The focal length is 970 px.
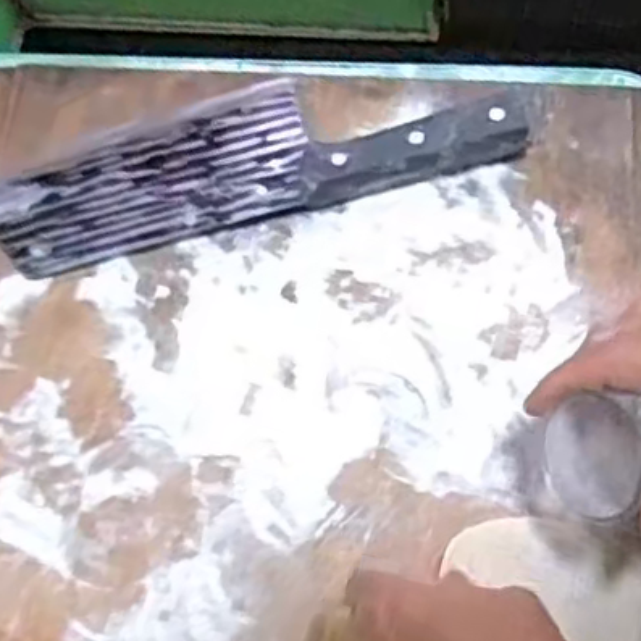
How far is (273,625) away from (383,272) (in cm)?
17.4

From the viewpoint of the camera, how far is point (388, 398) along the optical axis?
45.2 cm

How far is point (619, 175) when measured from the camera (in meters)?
0.485

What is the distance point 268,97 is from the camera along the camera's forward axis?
20.73 inches

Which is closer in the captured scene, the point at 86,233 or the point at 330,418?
the point at 330,418

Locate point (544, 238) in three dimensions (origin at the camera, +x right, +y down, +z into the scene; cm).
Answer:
(11.2, -4.1, 47.7)

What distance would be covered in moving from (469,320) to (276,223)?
10.9cm

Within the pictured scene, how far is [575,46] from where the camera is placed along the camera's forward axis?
1.093 meters

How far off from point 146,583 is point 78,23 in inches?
32.44

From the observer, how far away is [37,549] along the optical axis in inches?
17.60

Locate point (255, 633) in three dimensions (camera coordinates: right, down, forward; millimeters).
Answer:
(-27, 133, 416)

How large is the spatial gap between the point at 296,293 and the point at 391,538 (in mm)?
130

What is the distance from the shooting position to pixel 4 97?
55.4 cm

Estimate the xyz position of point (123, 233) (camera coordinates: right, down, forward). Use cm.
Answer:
(-9.4, -4.2, 50.7)

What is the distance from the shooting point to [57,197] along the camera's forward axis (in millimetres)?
521

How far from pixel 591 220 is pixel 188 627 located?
269 millimetres

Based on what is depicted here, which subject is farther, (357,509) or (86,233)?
(86,233)

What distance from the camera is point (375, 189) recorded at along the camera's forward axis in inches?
19.30

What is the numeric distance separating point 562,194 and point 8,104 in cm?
29.3

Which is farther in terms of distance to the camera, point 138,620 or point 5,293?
point 5,293

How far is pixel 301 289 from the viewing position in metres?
0.481
